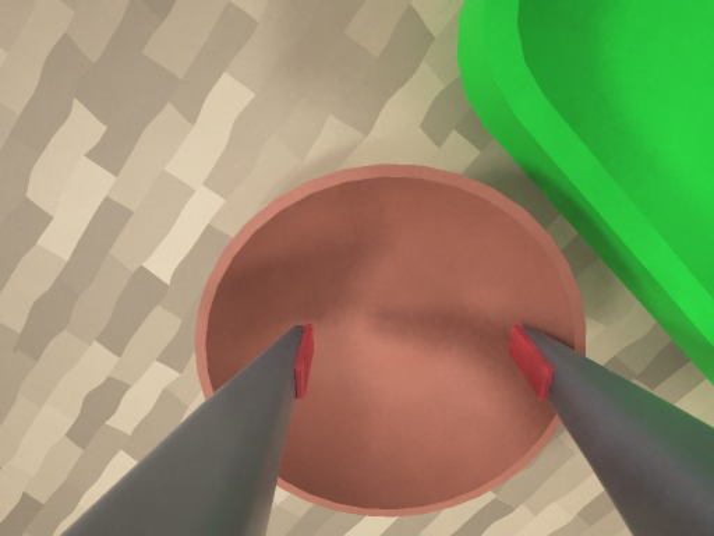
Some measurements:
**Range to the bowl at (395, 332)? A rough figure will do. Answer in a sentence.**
The z-distance from the camera to the bowl at (395, 332) is 0.13 meters.

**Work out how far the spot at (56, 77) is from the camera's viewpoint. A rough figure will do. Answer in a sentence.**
The camera sees the spot at (56, 77) at a depth of 0.12 meters.

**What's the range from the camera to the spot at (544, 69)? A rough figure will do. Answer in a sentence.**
In camera coordinates, the spot at (544, 69) has a depth of 0.11 meters.

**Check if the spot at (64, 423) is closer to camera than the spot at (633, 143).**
no

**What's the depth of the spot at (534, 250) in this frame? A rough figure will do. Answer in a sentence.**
The spot at (534, 250) appears at a camera distance of 0.10 meters.

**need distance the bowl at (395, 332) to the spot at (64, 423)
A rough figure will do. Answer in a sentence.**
A straight line from the bowl at (395, 332) to the spot at (64, 423) would be 0.14 meters long.

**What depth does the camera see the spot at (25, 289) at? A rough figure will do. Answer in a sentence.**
The spot at (25, 289) appears at a camera distance of 0.13 meters.

